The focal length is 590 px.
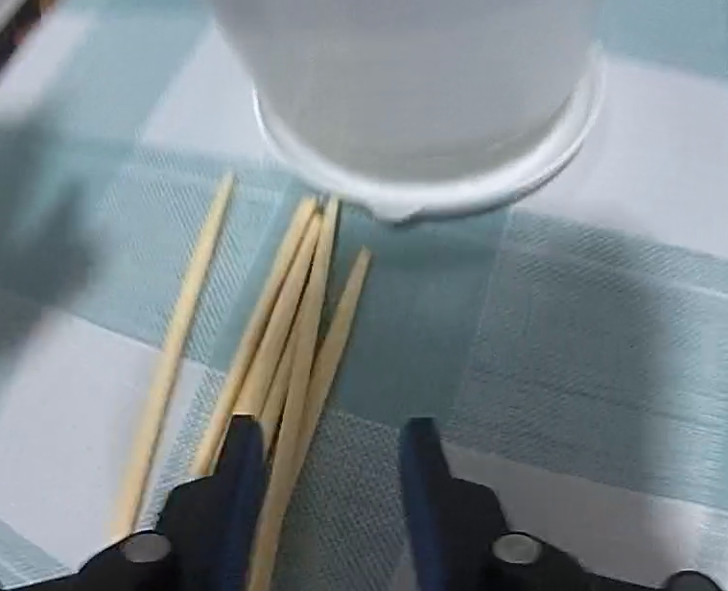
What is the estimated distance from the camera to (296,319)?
16.8 centimetres

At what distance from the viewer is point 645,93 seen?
180mm

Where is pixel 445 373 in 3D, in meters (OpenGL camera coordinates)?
(0.022, -0.021, -0.156)

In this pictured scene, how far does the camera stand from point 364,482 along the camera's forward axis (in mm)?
148

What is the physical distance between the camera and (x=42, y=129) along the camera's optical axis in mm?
227

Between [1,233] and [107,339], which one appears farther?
[1,233]

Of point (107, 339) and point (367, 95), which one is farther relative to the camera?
point (107, 339)

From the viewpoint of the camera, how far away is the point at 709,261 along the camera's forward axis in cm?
15.3

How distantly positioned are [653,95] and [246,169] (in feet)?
0.475

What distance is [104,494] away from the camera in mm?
157

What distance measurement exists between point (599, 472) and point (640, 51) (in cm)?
14.9

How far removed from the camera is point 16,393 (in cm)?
17.6

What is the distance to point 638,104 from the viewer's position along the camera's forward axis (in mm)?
180

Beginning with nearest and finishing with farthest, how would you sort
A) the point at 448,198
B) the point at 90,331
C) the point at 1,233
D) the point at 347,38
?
the point at 347,38 → the point at 448,198 → the point at 90,331 → the point at 1,233

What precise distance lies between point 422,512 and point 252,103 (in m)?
0.166

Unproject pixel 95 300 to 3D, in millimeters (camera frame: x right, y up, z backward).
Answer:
(-91, -2, -186)

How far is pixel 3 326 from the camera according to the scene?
0.188m

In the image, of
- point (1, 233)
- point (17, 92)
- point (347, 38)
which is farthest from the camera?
point (17, 92)

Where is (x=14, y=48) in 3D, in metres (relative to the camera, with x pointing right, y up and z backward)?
(-0.684, 0.486, -0.944)

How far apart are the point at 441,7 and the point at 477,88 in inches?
1.11

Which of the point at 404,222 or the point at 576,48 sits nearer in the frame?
the point at 576,48

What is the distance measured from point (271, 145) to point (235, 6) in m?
0.085
